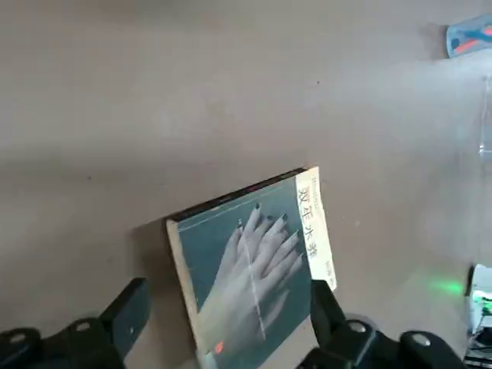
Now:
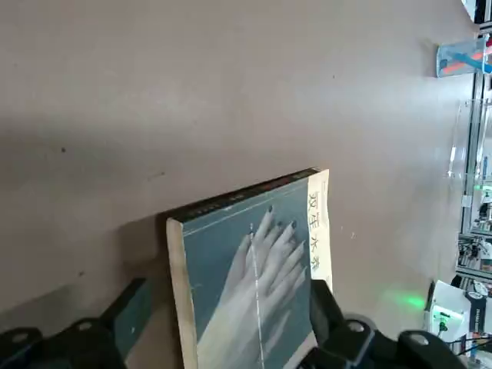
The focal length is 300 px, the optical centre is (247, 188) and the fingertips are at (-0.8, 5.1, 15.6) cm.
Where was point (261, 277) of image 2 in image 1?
[254, 262]
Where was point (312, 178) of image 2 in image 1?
[300, 176]
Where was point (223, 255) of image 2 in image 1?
[216, 245]
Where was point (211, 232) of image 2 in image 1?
[202, 228]
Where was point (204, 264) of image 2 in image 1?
[200, 252]
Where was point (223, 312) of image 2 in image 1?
[220, 289]
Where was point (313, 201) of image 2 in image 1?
[303, 196]
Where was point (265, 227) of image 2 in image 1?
[254, 221]
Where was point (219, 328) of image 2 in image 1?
[217, 302]
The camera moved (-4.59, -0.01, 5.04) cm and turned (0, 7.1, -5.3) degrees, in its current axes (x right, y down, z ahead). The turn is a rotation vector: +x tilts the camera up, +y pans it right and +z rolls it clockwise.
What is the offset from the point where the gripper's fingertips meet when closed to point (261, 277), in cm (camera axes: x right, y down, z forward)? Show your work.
In image 1: (254, 262)
Lens distortion: small
With the camera's turn undone = (254, 262) rotated by (0, -7.1, 5.3) degrees = (210, 261)
Parallax in x = 210 - 261 = -51 px
Pixels from centre = 210 - 247 = -37 px
Depth = (focal length × move right - pixels from centre × move ahead) / parallax = (300 × (-4.59) - (-37) × 5.04) / (-51) = (-1377 - (-186.48)) / (-51) = -1190.52 / (-51) = 23.3 cm
Right of the camera = (x - centre x) × depth / focal length = (261 - 247) × 23.3 / 300 = 1.1 cm
Down from the camera = (y - centre y) × depth / focal length = (277 - 188) × 23.3 / 300 = 6.9 cm
Offset = (right, down, depth) - fingertips = (1.1, 6.9, 23.3) - (-0.8, 5.1, 15.6) = (1.9, 1.8, 7.7) cm
Between the fingers? no
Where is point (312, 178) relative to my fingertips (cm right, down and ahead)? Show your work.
In image 1: (300, 176)
Lens distortion: small
With the camera's turn undone = (300, 176) rotated by (0, -7.1, 5.3) degrees = (263, 179)
Parallax in x = 263 - 312 = -49 px
Pixels from centre = 263 - 247 = 16 px
Depth = (focal length × move right - pixels from centre × move ahead) / parallax = (300 × (-4.59) - 16 × 5.04) / (-49) = (-1377 - 80.64) / (-49) = -1457.64 / (-49) = 29.7 cm
Right of the camera = (x - centre x) × depth / focal length = (312 - 247) × 29.7 / 300 = 6.4 cm
Down from the camera = (y - centre y) × depth / focal length = (178 - 188) × 29.7 / 300 = -1.0 cm
Offset = (right, down, depth) - fingertips = (6.4, -1.0, 29.7) - (-0.8, 5.1, 15.6) = (7.2, -6.1, 14.1) cm
Between the fingers? no
